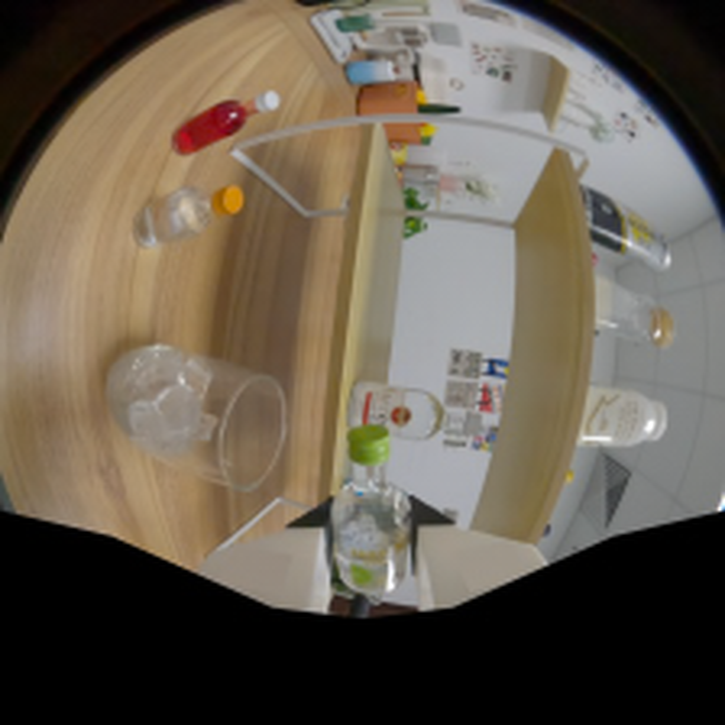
What's the physical length of the labelled bottle at column 402, row 412? Reply in plain English.
Answer: Maybe 65 millimetres.
For this image, determine the depth of the green cap at column 367, row 445. Reply in plain English.
Answer: 99 millimetres from the camera.
I'm wondering whether the labelled bottle at column 402, row 412 is less wide than 20 millimetres. Yes or no?
Answer: No.
Report the point-to-point distance between the labelled bottle at column 402, row 412 and the green cap at column 367, row 445. Reply in plain English.
Answer: I get 98 millimetres.
